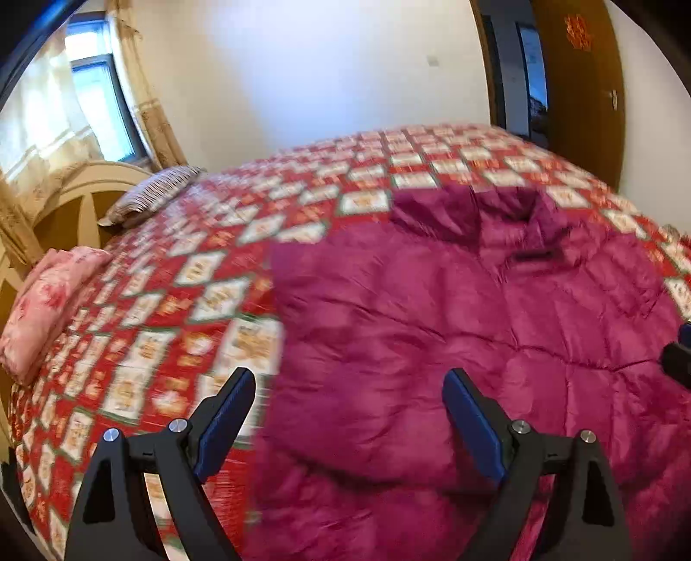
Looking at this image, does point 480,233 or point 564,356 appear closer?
point 564,356

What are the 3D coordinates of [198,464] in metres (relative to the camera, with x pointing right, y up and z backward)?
(-0.042, -0.047, -0.055)

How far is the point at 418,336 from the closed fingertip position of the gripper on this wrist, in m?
0.067

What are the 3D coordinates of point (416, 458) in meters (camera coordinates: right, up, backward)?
(0.034, -0.081, -0.113)

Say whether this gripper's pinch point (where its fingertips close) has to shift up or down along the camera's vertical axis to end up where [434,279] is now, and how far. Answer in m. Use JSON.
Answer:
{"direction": "up", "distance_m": 0.050}

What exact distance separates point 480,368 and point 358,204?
0.344m

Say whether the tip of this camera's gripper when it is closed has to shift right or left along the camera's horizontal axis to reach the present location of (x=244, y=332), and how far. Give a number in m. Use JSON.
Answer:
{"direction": "left", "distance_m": 0.112}

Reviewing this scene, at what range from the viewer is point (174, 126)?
1.360 meters

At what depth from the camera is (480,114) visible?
1594mm

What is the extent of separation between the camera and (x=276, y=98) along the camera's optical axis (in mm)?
1552

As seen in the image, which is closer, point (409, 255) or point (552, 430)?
point (552, 430)

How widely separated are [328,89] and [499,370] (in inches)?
83.95

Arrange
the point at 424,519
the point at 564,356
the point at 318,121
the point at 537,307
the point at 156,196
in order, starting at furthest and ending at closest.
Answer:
the point at 318,121 → the point at 156,196 → the point at 537,307 → the point at 564,356 → the point at 424,519

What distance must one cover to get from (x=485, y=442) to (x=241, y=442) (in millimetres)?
185

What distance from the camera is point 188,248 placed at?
48.4 centimetres

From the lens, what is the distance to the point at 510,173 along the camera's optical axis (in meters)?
0.449

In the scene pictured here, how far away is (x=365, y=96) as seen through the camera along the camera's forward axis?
1577mm

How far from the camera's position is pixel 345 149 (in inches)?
33.12

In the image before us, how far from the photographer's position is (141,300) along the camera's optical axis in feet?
1.276

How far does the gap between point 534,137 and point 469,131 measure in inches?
141.96

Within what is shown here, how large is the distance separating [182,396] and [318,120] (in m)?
2.085

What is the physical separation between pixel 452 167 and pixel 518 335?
481 millimetres

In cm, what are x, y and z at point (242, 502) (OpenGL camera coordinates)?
(-7.7, -15.0, -14.0)

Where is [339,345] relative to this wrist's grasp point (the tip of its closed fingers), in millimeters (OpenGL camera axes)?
(-5, 2, -47)

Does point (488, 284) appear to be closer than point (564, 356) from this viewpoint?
No

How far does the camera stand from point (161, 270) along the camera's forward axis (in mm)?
445

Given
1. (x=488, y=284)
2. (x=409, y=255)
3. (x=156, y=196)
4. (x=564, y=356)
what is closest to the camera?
(x=564, y=356)
